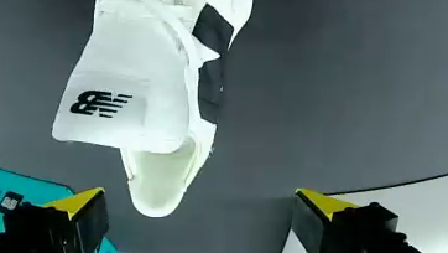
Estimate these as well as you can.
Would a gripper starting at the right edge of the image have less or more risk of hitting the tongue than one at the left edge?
Less
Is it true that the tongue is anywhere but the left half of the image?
No
